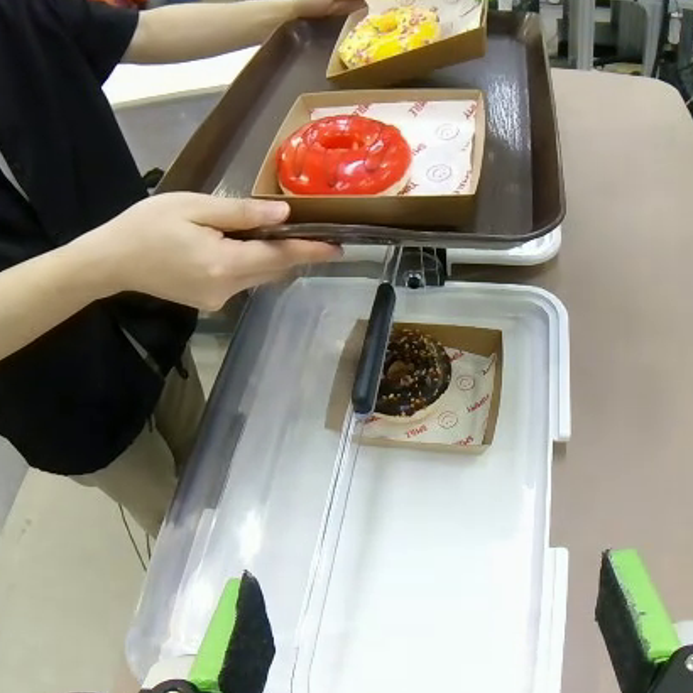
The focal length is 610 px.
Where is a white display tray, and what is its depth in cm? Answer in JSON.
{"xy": [426, 646], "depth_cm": 43.6}
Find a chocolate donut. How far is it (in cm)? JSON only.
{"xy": [416, 377], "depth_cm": 54.9}
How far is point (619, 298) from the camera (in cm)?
62.1
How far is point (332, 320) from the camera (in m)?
0.619
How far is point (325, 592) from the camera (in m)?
0.468
